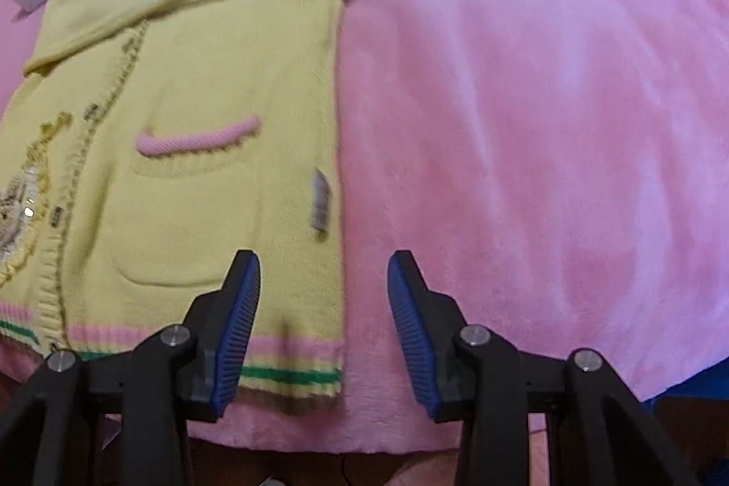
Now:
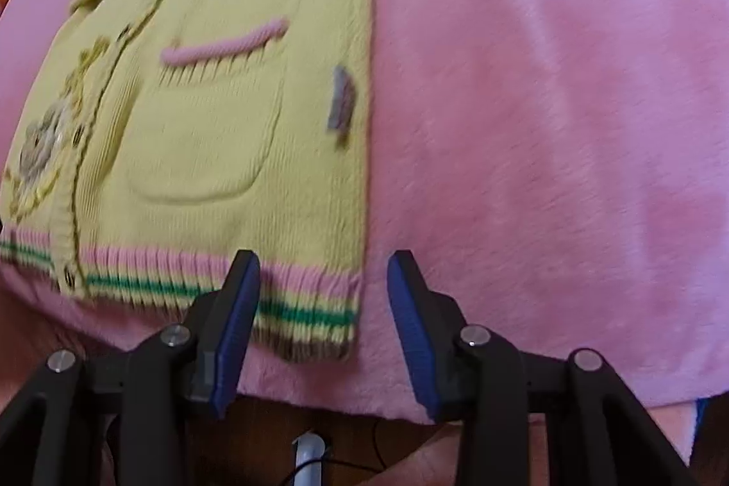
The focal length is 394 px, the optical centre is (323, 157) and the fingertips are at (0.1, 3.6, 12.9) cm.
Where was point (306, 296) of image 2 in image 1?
[299, 361]
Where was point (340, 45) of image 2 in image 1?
[313, 147]
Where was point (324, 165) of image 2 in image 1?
[305, 254]
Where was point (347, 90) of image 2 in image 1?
[323, 192]
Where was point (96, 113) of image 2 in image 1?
[73, 195]
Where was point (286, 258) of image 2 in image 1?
[279, 331]
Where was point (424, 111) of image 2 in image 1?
[388, 205]
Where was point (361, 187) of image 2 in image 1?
[339, 272]
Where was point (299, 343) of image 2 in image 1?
[297, 399]
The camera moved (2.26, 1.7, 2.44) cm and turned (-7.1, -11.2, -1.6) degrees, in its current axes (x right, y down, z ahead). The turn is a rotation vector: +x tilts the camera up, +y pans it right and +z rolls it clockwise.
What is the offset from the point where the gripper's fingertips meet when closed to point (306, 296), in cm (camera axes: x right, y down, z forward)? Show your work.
In image 1: (299, 361)
Lens distortion: large, but it mostly cancels out here
With the camera's turn undone = (299, 361) rotated by (7.1, 11.2, 1.6) degrees = (371, 304)
Disparity in x = 371 − 306 = 65 px
Pixels from centre = 371 − 323 = 48 px
Depth = (focal length × move right − pixels from centre × move ahead) / disparity = (394 × 2.26 − 48 × 2.44) / 65 = (890.44 − 117.12) / 65 = 773.32 / 65 = 11.9 cm
Right of the camera ≈ -0.5 cm
Down from the camera ≈ 4.4 cm
Offset = (right, down, depth) − fingertips = (-0.5, 4.4, 11.9) − (0.1, 3.6, 12.9) = (-0.6, 0.8, -1.0) cm
Would the fingertips close on that exact spot? yes
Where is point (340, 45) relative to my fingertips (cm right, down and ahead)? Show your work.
In image 1: (313, 147)
Lens distortion: too large to triangulate
Depth by eye ≈ 14.5 cm
Right of the camera ≈ 0.7 cm
Down from the camera ≈ -4.3 cm
Offset = (right, down, depth) − fingertips = (0.7, -4.3, 14.5) − (0.1, 3.6, 12.9) = (0.6, -7.9, 1.6) cm
Would the fingertips close on that exact spot? no
